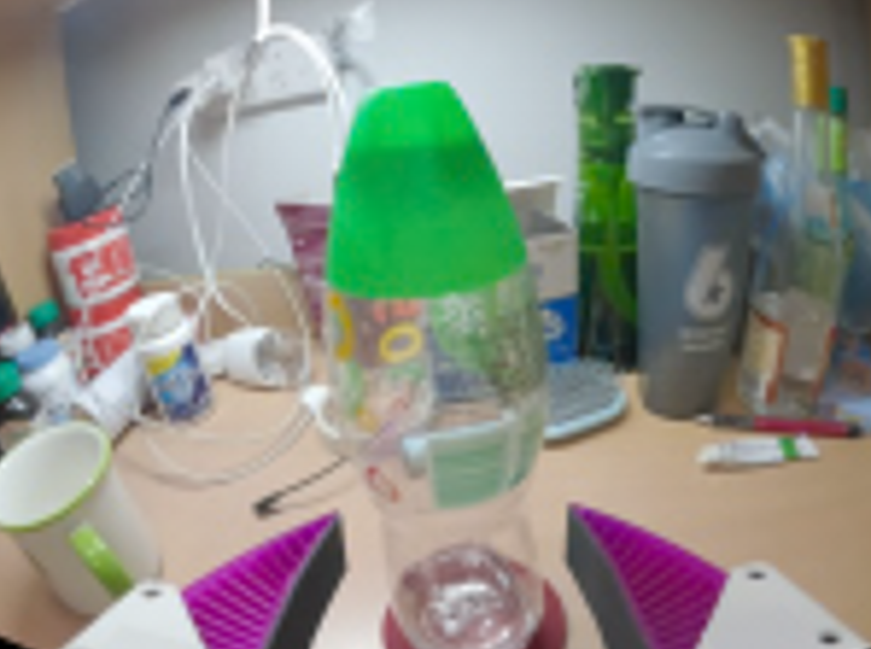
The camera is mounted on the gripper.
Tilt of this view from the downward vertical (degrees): 65°
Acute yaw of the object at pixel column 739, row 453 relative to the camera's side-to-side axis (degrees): 15°
